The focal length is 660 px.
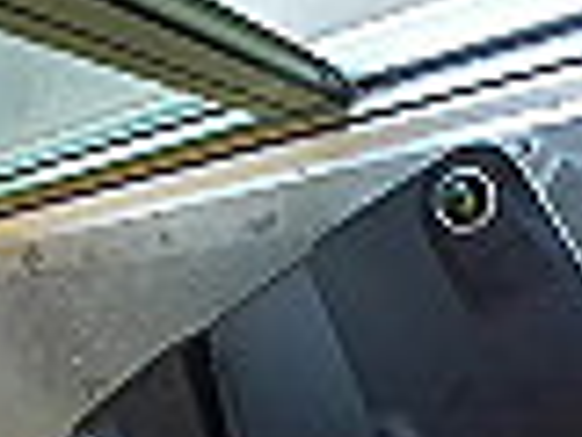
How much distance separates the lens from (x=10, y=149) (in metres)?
1.378

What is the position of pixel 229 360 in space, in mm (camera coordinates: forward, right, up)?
(710, -64, -152)

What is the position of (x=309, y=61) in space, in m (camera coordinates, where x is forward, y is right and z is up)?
(0.845, 0.026, 0.198)

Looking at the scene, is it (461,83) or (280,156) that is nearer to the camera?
(461,83)

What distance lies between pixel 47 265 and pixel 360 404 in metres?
0.853

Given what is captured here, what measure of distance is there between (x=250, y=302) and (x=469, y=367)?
0.912 ft

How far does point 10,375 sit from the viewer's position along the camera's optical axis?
1327 millimetres

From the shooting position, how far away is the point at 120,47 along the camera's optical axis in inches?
26.12

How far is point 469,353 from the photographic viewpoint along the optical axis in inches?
20.70

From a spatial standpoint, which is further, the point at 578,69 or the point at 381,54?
the point at 381,54

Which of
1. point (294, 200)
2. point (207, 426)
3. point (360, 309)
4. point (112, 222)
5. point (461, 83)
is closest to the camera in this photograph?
point (360, 309)

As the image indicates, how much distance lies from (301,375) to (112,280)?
61.3cm

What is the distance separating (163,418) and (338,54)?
1.761ft

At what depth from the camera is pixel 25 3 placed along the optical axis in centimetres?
58.7

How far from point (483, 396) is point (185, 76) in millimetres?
461

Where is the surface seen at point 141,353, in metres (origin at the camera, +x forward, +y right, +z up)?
(1.129, -0.242, -0.225)

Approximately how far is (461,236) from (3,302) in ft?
3.545

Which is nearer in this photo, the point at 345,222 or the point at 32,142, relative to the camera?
the point at 345,222

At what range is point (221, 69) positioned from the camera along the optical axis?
735mm

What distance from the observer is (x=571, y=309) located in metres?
0.481

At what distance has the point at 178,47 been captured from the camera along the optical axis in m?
0.676

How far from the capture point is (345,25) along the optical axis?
93.8 centimetres

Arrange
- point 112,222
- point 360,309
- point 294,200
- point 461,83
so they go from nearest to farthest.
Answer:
point 360,309 → point 461,83 → point 294,200 → point 112,222
